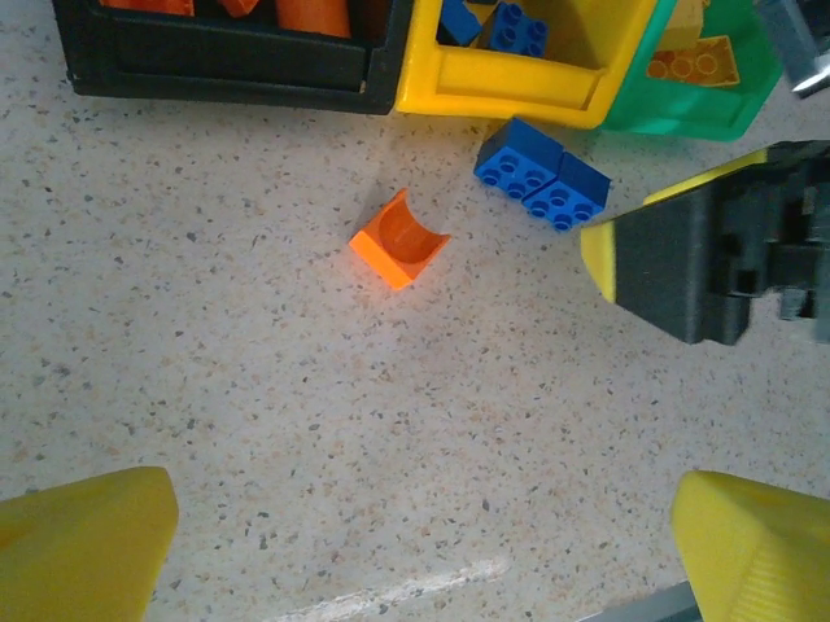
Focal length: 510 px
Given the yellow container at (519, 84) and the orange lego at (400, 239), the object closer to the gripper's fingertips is the orange lego.
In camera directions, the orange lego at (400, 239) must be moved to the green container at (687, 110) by 164mm right, 83mm up and 59mm forward.
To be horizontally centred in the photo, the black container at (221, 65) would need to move right.
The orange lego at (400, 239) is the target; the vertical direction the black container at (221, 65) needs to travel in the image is down.
